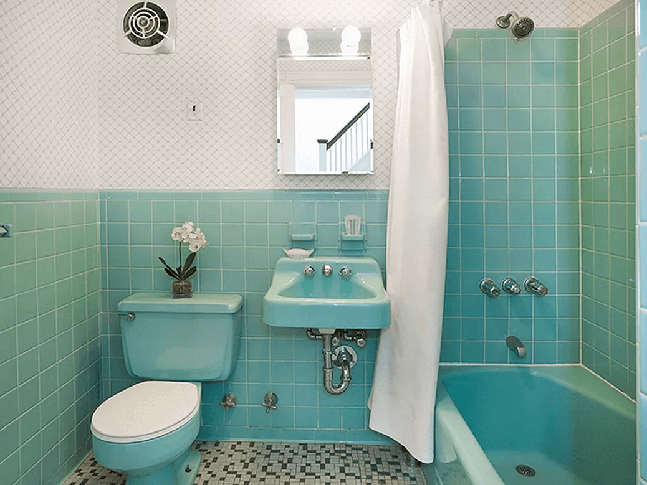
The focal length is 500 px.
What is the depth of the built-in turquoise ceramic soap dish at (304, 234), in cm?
233.4
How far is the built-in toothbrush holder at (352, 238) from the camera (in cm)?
230.5
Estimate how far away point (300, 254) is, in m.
2.250
